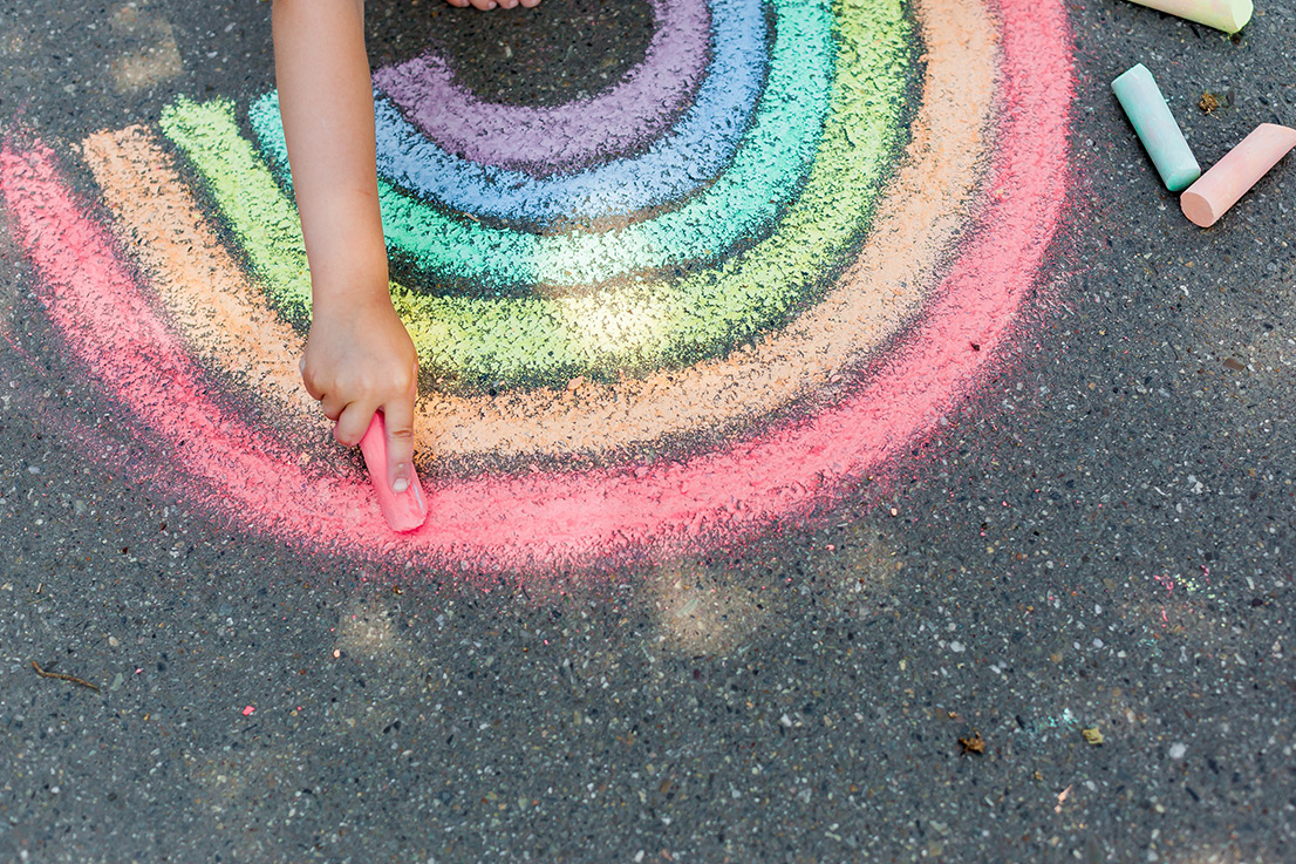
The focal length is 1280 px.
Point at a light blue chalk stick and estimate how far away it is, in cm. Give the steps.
Position in the image: (1157, 127)
Edges: (1126, 69), (1187, 184)
Size in pixels = sqrt((1187 - 1126)^2 + (184 - 69)^2) = 130 px
Actual size: about 8.0 cm
Depth = focal length * actual size / size in pixels = 1280 * 8.0 / 130 = 78.8 cm
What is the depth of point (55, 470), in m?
0.741
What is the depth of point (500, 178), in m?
0.814
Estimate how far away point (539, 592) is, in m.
0.700
